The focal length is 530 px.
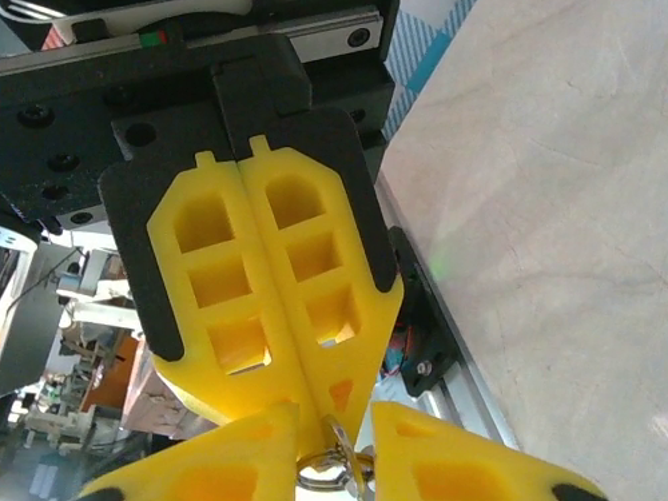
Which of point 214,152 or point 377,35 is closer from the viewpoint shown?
point 214,152

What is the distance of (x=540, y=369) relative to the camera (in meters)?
0.382

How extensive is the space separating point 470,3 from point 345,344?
0.700m

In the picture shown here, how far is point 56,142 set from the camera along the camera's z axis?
0.351ft

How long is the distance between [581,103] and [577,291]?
15.6cm

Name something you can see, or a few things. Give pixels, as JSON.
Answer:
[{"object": "key ring", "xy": [336, 469]}]

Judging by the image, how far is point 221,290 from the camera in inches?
4.05

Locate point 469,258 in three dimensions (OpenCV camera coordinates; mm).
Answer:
(125, 7, 488)

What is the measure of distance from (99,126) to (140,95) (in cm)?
1.2

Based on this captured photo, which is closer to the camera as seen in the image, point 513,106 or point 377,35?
point 377,35

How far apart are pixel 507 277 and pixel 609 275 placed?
3.75 inches

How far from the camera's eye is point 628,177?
360 millimetres

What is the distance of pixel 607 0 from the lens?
42.3cm

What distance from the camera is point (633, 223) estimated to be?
0.346 m

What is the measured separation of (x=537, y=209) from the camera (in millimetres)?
428

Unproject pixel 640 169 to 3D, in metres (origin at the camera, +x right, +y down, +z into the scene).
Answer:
(0.207, -0.055, 0.354)

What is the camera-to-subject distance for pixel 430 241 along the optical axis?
553 millimetres

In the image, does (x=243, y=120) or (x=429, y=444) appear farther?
(x=243, y=120)
